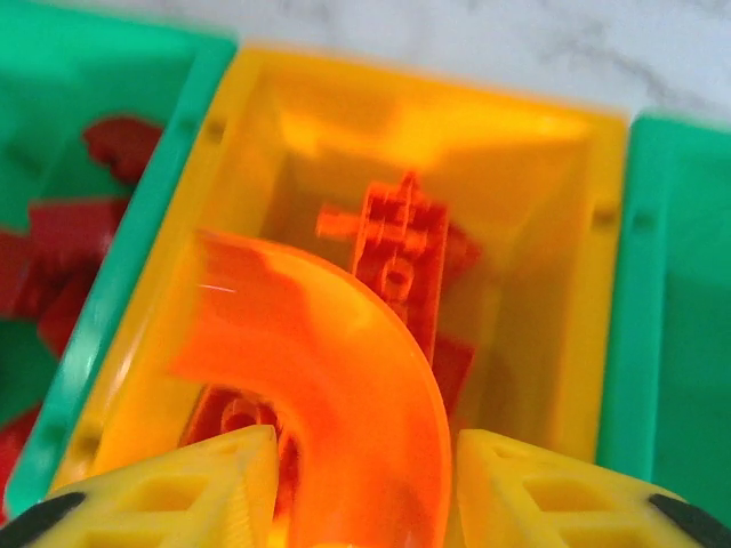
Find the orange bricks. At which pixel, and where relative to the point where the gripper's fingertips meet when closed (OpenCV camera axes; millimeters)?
[395,240], offset (10, -49, 62)

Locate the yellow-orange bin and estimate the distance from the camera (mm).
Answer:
[420, 98], 133 mm

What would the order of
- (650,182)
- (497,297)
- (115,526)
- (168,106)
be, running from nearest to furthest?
(115,526), (650,182), (168,106), (497,297)

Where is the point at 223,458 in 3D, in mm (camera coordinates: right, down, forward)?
(-24, 31, 76)

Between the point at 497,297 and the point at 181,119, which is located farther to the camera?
the point at 497,297

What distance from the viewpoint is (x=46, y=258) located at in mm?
168

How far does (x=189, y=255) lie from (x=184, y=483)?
0.219ft

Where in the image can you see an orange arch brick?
(331, 377)

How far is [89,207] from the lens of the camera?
0.162 metres

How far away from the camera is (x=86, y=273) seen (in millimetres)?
174

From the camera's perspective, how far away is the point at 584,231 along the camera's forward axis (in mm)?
121

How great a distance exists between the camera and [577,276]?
0.119 meters

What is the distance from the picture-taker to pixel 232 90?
0.440ft

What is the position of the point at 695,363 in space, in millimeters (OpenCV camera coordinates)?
(136, 35, 184)

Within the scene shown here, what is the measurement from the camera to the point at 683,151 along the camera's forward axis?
0.125 metres

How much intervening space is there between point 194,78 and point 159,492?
117mm

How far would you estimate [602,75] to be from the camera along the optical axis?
0.737 feet

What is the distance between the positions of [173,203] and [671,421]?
199 mm

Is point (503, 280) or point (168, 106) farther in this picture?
point (503, 280)

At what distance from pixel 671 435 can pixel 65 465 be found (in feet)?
0.674
